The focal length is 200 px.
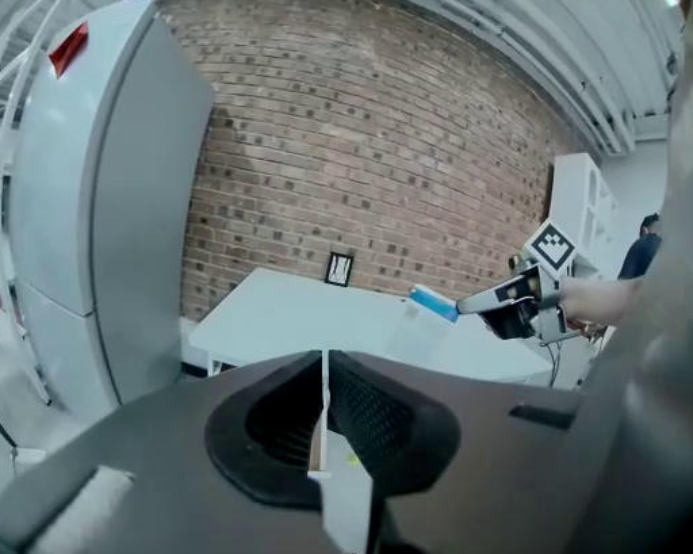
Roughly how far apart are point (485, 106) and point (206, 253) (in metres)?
1.80

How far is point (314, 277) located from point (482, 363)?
76.6 cm

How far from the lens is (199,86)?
447mm

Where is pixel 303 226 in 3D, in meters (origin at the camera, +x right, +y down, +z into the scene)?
(-0.195, -0.230, 0.904)

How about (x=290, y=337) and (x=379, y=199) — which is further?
(x=379, y=199)

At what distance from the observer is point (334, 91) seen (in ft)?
2.40

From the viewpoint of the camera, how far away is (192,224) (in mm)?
792

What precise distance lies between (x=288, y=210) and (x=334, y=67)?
2.511ft

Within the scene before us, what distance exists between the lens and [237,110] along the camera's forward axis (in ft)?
2.21

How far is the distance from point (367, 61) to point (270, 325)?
1.26 meters

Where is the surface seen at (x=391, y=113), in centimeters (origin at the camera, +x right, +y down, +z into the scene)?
(24.5, -79.0, 81.0)

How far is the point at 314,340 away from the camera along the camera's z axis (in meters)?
0.51

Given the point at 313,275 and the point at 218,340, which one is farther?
the point at 313,275

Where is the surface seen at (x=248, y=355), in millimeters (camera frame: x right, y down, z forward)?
(-196, 166, 383)

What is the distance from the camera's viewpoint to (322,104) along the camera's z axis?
0.74 metres

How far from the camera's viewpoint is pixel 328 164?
0.84m

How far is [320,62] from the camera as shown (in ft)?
2.19

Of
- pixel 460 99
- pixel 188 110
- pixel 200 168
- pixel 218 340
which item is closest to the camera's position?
pixel 218 340

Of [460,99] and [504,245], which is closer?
[460,99]

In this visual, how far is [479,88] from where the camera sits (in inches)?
32.86

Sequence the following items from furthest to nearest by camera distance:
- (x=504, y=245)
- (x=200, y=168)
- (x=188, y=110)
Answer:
(x=504, y=245)
(x=200, y=168)
(x=188, y=110)

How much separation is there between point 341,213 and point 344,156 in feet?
0.88

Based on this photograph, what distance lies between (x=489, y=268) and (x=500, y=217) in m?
0.33
